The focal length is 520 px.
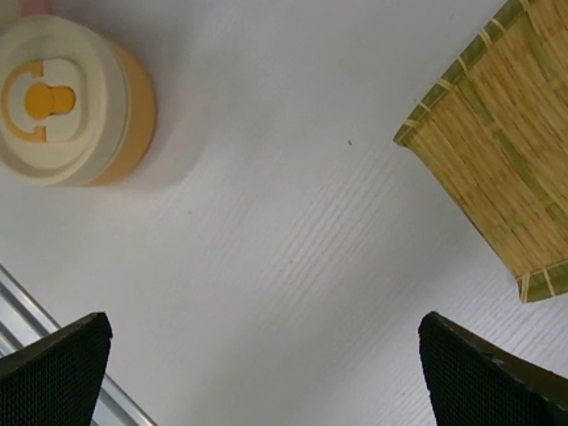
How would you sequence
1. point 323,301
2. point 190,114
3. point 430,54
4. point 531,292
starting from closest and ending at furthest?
1. point 531,292
2. point 430,54
3. point 323,301
4. point 190,114

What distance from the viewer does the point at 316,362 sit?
364 mm

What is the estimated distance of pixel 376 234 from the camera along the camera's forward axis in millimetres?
350

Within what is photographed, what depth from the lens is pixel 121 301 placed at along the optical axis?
1.362 feet

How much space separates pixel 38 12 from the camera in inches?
16.21

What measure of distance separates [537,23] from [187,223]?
10.32 inches

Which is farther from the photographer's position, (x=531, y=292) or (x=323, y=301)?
(x=323, y=301)

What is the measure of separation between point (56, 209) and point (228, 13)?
21.4 centimetres

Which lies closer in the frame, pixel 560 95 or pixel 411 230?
pixel 560 95

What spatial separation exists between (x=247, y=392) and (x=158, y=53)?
266 millimetres

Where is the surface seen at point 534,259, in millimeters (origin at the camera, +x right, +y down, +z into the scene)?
(143, 27, 294)

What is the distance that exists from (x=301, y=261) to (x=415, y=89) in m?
0.14

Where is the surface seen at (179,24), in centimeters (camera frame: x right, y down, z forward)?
(-7.8, -14.0, 39.4)

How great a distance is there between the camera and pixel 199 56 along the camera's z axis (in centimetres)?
38.9

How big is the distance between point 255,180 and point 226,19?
0.387 feet

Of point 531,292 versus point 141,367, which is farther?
point 141,367

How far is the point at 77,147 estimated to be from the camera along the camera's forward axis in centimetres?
35.2

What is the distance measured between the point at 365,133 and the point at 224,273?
0.471ft

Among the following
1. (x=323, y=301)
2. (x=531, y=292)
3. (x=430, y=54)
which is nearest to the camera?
(x=531, y=292)

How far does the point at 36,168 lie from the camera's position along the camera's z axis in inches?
14.40

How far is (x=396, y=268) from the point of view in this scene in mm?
346

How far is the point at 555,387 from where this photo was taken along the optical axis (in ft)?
0.30

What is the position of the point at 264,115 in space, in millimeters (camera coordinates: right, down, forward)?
(-14, -69, 375)
